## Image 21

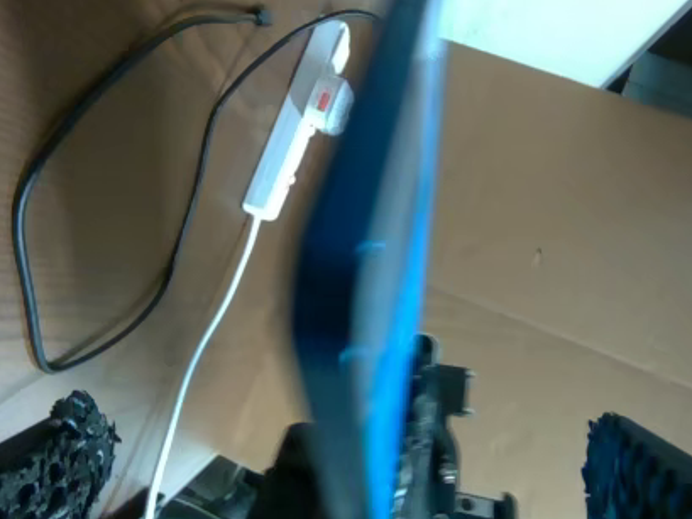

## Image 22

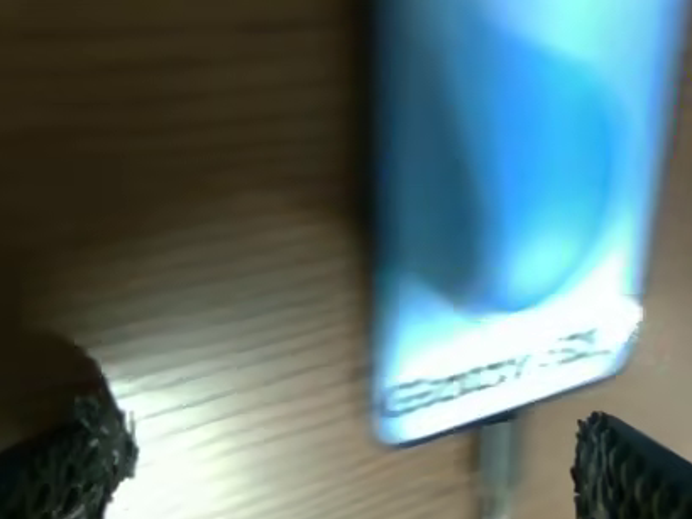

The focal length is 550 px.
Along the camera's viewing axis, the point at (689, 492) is 6.8 cm out.
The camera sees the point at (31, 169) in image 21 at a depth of 23.7 cm.
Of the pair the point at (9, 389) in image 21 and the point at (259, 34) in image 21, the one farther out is the point at (259, 34) in image 21.
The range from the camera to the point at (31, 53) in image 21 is 21.2 cm.
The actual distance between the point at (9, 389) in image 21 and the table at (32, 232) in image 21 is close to 9.2 cm.
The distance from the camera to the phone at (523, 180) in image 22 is 11.0 cm.
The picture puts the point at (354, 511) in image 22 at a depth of 12.8 cm.
